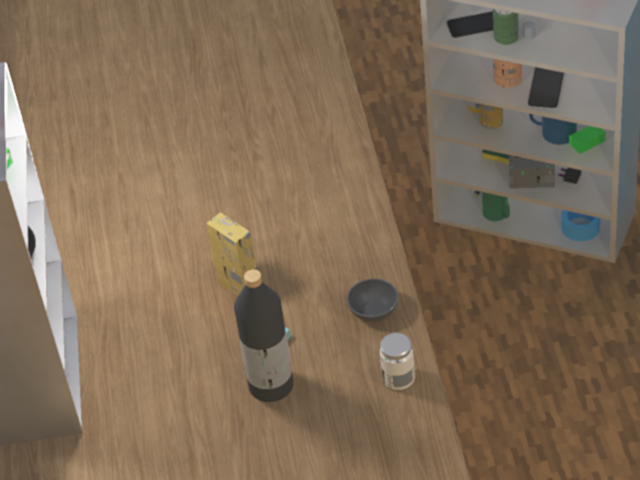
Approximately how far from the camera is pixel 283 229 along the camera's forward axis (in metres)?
3.709

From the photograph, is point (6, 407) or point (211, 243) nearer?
point (6, 407)

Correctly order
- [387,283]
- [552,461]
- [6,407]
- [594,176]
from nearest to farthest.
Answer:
[6,407] → [387,283] → [552,461] → [594,176]

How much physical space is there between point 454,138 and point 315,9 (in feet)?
2.167

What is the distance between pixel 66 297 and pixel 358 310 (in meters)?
0.586

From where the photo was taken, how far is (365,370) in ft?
11.229

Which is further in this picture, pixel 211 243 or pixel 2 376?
pixel 211 243

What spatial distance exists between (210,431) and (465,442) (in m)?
1.203

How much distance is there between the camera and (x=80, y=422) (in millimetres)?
3387

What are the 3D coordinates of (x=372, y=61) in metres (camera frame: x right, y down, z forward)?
(0.162, -0.551, 5.446)

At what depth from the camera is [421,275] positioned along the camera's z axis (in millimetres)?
4807

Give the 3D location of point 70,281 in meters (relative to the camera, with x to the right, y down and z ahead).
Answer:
(-0.517, 0.086, 3.659)

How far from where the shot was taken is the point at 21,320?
3134 mm

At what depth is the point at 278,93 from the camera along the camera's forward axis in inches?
157.91

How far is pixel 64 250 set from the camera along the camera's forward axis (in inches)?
146.59

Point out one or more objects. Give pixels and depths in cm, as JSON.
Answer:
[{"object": "box", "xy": [230, 252], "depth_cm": 349.0}, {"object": "bottle", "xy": [263, 340], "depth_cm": 325.9}]

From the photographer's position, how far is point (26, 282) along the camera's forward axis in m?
3.068

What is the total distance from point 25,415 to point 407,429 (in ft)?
2.358
